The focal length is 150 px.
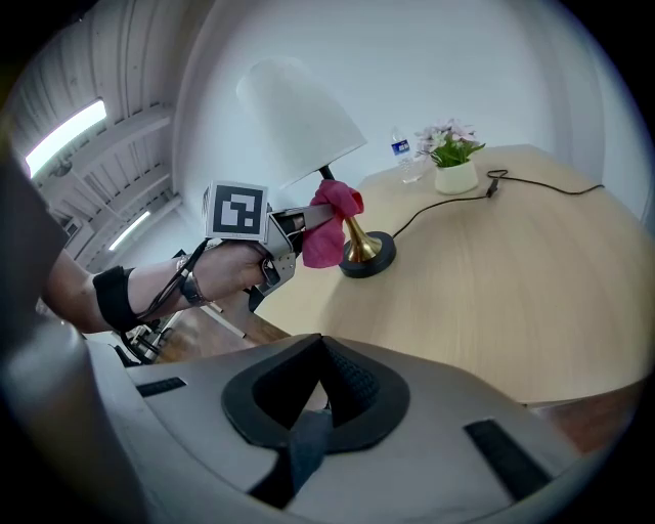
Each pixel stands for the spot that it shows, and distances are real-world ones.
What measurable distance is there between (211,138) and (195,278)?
6.773ft

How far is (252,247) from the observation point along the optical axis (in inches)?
7.02

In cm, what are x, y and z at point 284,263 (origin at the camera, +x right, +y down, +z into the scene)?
(-5.6, 0.6, 21.0)

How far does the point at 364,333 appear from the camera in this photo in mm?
216

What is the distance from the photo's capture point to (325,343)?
96 millimetres

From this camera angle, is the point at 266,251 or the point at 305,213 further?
the point at 305,213

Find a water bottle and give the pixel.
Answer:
(400, 149)

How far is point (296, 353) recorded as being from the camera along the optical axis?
8.0cm

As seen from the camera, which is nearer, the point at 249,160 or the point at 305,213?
the point at 305,213

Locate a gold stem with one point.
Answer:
(356,241)

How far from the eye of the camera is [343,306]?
27.5 cm

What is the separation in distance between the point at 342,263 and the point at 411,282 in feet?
0.485

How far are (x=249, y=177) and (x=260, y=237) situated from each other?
1.670 metres

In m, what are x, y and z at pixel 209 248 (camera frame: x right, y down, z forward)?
(-0.142, -0.014, 0.165)

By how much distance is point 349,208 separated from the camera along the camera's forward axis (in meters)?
0.249

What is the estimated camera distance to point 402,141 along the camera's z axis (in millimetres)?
444

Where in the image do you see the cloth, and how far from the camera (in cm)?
(333, 230), 25.0 cm

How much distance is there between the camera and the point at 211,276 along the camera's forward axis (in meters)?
0.155

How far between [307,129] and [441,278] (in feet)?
0.935

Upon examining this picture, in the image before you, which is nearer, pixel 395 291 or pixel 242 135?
pixel 395 291
